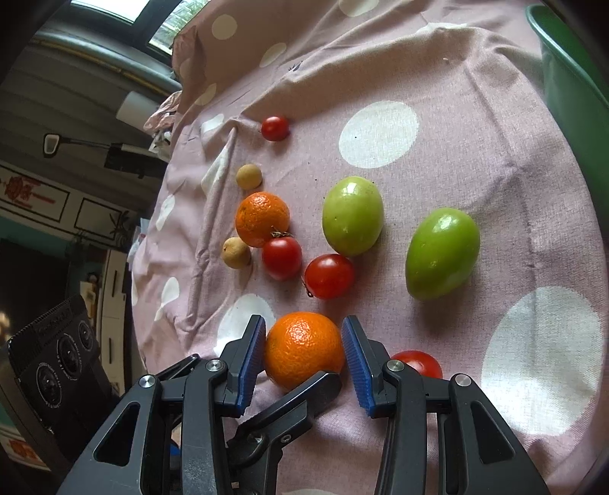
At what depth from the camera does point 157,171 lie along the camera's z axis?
1.107 metres

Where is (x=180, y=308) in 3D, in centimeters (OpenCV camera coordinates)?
(-12.6, 4.9, 21.3)

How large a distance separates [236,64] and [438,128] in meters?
0.485

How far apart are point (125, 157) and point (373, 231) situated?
141.8 centimetres

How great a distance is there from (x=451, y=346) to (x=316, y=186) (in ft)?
0.482

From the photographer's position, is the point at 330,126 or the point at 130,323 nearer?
the point at 330,126

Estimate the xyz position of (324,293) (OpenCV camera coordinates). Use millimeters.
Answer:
(11, 18, 131)

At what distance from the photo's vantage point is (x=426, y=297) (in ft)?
0.321

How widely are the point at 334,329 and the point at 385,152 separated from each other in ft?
0.406

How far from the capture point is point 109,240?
1.643 meters

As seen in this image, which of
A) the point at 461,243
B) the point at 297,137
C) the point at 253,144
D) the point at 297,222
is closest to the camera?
the point at 461,243

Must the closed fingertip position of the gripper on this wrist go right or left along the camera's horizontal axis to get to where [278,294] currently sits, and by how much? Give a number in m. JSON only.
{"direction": "left", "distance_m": 0.020}

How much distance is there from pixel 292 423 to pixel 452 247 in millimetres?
98

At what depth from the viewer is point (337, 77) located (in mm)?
169

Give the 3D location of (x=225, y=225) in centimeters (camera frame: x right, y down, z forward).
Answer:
(-7.6, -3.5, 21.8)

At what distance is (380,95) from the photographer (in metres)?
0.157

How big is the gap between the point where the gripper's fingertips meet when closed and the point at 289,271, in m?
0.043

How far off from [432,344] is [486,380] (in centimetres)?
3.7

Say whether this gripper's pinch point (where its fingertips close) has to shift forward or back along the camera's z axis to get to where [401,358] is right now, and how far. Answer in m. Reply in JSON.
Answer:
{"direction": "back", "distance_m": 0.036}

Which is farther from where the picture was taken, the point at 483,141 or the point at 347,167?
the point at 347,167

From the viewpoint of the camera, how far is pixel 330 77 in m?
0.171

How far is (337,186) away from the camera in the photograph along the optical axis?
12.9 centimetres

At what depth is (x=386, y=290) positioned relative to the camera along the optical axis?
0.416ft

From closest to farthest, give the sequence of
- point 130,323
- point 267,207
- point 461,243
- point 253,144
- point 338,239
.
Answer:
point 461,243, point 338,239, point 267,207, point 253,144, point 130,323

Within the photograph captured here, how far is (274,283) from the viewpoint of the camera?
0.180m

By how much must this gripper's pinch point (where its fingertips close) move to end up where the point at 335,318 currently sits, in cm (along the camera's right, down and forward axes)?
(1.8, -0.1, 1.3)

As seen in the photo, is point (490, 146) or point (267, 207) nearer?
point (490, 146)
